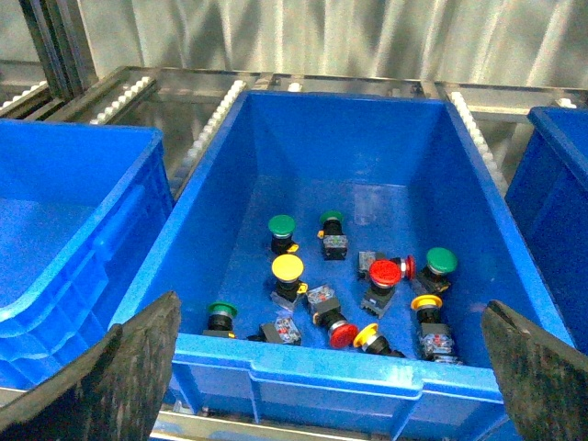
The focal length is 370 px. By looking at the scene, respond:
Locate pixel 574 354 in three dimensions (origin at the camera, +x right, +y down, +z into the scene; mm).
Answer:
(61, 28, 79)

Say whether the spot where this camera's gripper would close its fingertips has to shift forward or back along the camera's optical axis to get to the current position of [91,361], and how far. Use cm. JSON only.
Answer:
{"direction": "back", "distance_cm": 3.1}

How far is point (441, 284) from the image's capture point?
0.472 metres

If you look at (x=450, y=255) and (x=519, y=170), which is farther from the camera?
(x=519, y=170)

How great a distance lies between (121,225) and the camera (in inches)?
15.91

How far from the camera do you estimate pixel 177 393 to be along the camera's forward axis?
33.6cm

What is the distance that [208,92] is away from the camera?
0.972 m

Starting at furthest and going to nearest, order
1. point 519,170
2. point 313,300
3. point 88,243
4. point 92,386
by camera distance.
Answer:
point 519,170
point 313,300
point 88,243
point 92,386

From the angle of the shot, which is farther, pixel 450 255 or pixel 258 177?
pixel 258 177

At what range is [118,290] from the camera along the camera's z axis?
431 millimetres

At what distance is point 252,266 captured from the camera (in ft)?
1.794

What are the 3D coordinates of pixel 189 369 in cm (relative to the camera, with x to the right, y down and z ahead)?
(-8.8, 12.3, 30.9)

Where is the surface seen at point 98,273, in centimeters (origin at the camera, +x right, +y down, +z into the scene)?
(-20.6, 5.1, 38.5)

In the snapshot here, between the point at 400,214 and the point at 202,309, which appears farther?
the point at 400,214

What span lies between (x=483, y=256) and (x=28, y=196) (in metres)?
0.705

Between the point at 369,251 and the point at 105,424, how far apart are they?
1.612 ft

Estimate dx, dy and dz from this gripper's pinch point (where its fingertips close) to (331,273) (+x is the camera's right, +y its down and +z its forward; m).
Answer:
(0.046, 0.050, 0.438)

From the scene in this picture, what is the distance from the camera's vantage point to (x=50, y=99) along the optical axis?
2.965ft

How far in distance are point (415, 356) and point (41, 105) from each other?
990 millimetres

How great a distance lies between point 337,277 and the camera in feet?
1.749

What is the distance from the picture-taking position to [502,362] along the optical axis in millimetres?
92

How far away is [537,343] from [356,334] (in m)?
0.374

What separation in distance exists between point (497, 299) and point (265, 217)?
0.381m

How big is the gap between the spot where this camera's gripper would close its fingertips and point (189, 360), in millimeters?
208

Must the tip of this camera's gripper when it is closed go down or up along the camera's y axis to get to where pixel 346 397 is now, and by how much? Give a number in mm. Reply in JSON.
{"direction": "down", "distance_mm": 120}

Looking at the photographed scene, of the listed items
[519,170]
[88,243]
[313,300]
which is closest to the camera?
[88,243]

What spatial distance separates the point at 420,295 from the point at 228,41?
819mm
